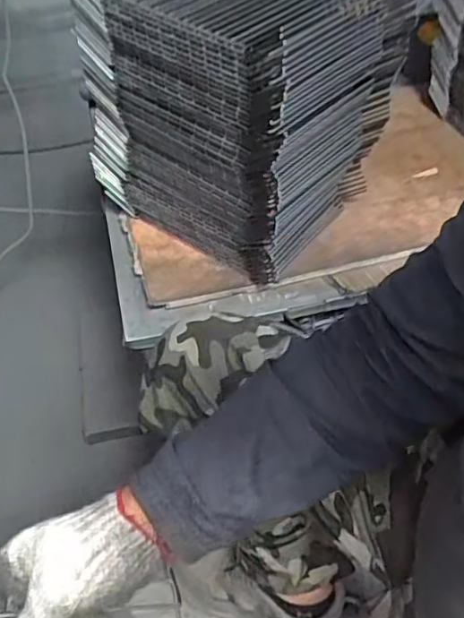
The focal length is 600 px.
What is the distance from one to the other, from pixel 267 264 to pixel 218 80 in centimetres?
23.9

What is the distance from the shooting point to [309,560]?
2.492 ft

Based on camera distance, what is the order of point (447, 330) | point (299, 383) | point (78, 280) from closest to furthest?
point (447, 330), point (299, 383), point (78, 280)

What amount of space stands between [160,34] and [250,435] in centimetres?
41.2

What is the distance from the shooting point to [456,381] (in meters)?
0.42

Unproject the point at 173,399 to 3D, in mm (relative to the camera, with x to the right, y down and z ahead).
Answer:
(-63, 96, 647)

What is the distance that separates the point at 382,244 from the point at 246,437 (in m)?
0.44

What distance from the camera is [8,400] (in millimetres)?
1293

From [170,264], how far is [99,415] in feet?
1.48

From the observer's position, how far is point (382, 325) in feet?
1.50

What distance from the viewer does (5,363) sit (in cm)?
127.9

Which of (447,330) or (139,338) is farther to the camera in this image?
(139,338)

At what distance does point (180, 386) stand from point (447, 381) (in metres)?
0.30

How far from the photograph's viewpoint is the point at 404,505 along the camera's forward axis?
21.90 inches

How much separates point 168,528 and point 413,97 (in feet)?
3.00

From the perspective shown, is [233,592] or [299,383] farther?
[233,592]

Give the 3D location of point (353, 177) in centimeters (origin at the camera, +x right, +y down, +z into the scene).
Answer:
(17.0, -18.4, 84.6)

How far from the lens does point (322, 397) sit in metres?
0.46

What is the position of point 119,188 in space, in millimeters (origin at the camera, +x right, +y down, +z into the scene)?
(-152, -163, 813)

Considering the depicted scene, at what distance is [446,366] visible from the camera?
0.42 metres

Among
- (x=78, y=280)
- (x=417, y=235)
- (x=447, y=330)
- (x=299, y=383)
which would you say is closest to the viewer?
(x=447, y=330)

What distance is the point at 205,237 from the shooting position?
2.535 ft

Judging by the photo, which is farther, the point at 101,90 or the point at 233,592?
the point at 233,592
